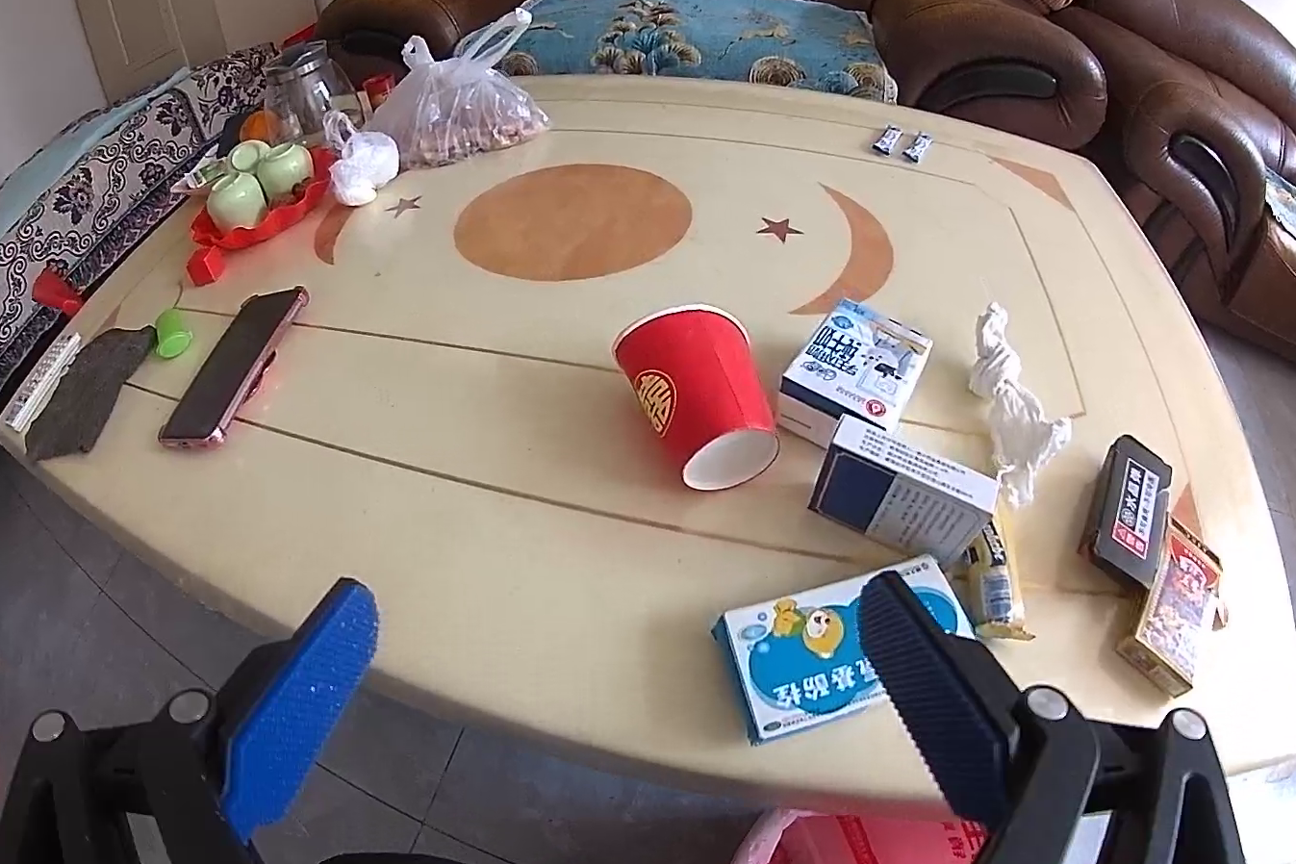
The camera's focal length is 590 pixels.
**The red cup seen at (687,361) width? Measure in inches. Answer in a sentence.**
The red cup seen at (687,361) has a width of 2.4 inches.

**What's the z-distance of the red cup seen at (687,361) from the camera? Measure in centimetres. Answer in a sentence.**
The red cup seen at (687,361) sits 29.8 centimetres from the camera.

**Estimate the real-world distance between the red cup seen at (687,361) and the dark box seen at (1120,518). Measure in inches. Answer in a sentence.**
Measured in 3D, the distance from the red cup seen at (687,361) to the dark box seen at (1120,518) is 10.7 inches.

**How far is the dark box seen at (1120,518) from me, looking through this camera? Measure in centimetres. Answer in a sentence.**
In this image, the depth of the dark box seen at (1120,518) is roughly 24.5 centimetres.

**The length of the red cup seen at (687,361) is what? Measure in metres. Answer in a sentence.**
Along its longest axis, the red cup seen at (687,361) measures 0.101 metres.

